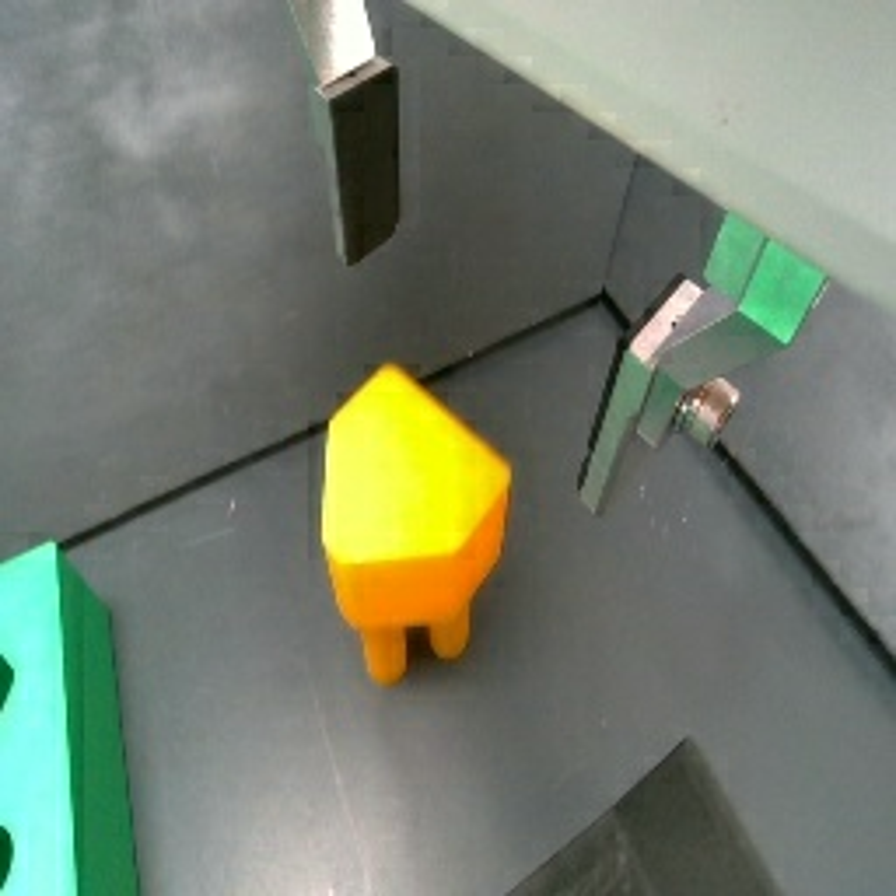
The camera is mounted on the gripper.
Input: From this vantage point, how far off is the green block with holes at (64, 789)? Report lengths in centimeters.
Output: 19.2 centimetres.
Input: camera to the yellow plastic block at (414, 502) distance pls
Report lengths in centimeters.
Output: 18.8 centimetres.
